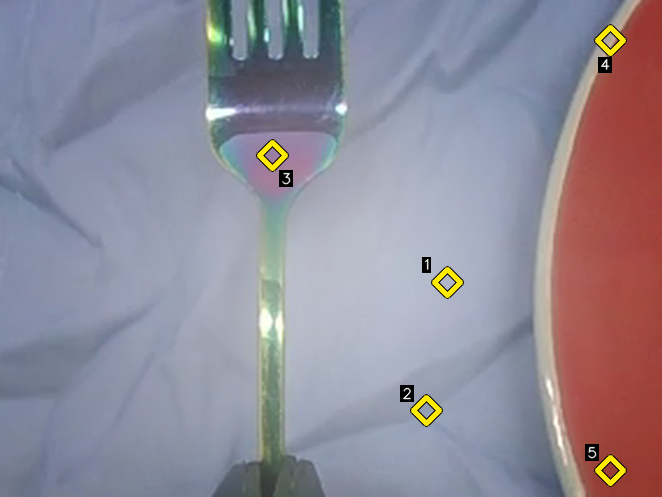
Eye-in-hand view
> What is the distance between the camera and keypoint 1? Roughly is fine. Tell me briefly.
The depth is 173 millimetres.
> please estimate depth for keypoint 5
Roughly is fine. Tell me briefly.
About 147 millimetres.
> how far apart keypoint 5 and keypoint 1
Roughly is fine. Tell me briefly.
approx 46 millimetres
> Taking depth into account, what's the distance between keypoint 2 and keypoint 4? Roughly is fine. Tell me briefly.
73 millimetres
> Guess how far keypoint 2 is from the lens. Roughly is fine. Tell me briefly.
Estimated at 167 millimetres.
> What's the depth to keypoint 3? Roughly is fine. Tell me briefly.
I'd say 156 millimetres.
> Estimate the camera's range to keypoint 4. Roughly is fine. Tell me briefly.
About 168 millimetres from the camera.
